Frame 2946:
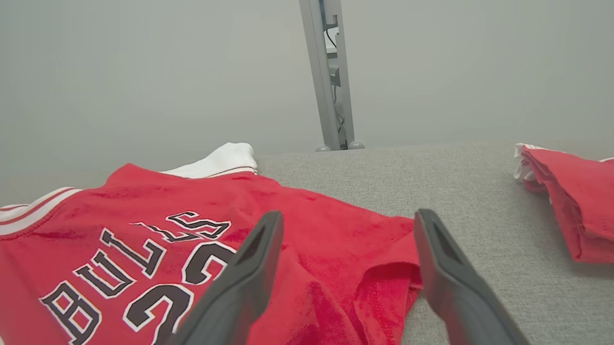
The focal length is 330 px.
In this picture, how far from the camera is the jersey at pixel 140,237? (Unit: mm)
276 mm
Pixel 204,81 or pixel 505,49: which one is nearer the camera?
Pixel 505,49
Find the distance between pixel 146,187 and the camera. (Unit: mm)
348 mm
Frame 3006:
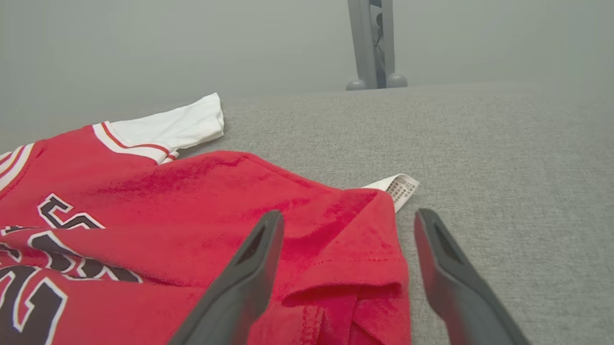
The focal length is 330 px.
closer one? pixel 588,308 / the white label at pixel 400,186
Pixel 588,308
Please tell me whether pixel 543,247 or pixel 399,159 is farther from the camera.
Pixel 399,159
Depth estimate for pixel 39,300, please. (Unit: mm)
168 mm
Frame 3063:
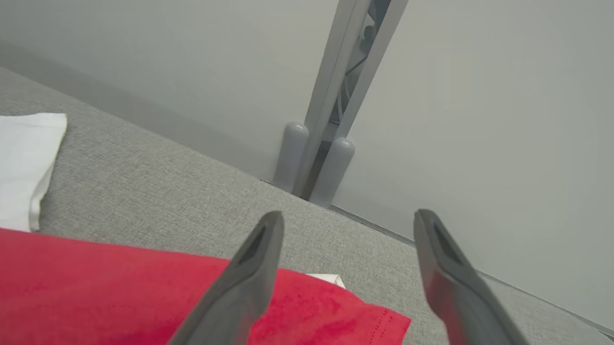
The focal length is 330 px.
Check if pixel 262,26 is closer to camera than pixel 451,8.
No
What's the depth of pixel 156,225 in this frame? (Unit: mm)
235 mm
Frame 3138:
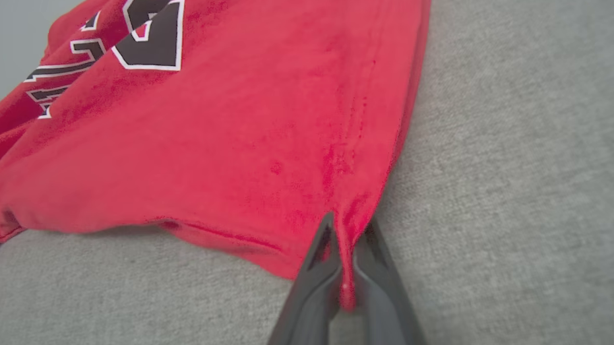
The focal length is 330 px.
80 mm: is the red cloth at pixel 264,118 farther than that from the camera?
Yes
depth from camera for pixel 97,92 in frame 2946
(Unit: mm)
746 mm
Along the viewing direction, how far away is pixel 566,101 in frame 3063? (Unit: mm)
353 mm
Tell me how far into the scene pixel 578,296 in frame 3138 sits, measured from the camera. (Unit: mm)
59 mm
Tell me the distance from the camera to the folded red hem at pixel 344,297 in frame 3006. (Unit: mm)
133 mm
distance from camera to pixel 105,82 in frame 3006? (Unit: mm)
715 mm
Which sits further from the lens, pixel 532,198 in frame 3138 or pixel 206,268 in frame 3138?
Pixel 206,268 in frame 3138
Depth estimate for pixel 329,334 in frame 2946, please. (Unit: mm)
172 mm
